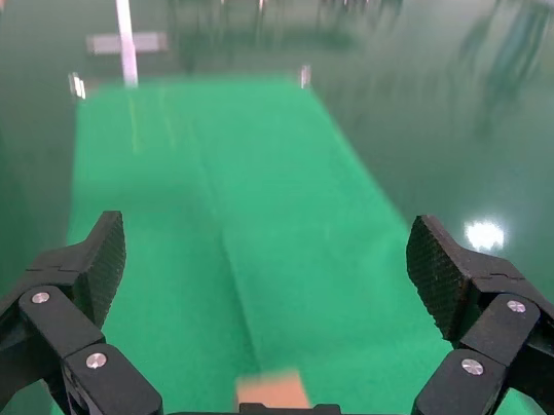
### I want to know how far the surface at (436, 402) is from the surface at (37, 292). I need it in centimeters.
8.6 cm

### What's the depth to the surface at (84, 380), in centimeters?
7.7 cm

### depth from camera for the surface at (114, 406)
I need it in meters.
0.072 m

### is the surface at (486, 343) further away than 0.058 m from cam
yep

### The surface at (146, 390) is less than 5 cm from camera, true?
nope

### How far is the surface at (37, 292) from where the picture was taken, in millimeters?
99 mm

